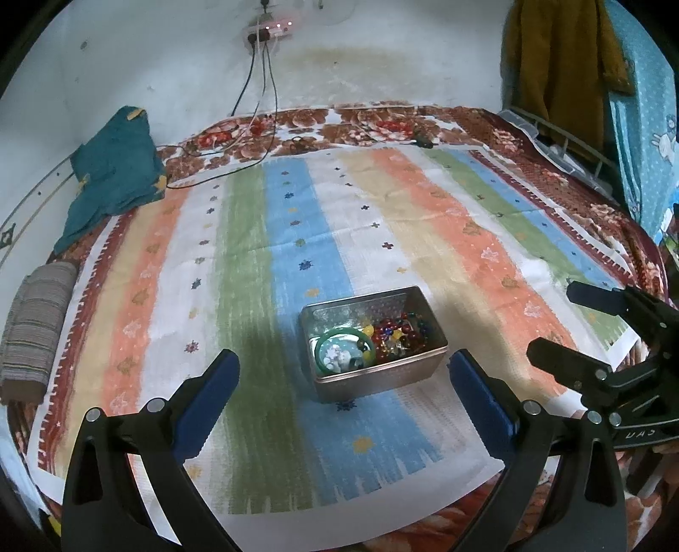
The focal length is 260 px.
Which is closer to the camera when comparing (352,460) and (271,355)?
(352,460)

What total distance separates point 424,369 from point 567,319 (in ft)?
1.005

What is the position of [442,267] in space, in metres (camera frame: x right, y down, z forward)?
(0.162, -0.021, 0.407)

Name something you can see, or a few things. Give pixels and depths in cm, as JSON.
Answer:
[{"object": "striped cloth", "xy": [297, 221], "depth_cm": 49.3}]

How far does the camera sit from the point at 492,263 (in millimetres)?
417

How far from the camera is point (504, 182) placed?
66.0 cm

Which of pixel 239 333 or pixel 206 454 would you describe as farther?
pixel 239 333

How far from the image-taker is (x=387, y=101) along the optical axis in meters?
0.921

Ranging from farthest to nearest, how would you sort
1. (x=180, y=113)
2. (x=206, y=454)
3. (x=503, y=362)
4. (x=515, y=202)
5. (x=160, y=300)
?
1. (x=180, y=113)
2. (x=515, y=202)
3. (x=160, y=300)
4. (x=503, y=362)
5. (x=206, y=454)

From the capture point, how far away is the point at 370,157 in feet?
2.314

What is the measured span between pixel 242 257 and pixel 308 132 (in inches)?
24.24

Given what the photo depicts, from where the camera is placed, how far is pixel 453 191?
0.585 meters

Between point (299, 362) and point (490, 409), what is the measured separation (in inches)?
10.11

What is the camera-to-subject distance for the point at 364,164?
672mm

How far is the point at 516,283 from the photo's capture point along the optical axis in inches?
15.11

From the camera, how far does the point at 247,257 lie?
42.7 cm

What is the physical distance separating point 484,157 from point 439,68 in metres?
0.497

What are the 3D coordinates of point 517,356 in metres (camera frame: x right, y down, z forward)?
(0.237, 0.104, 0.290)
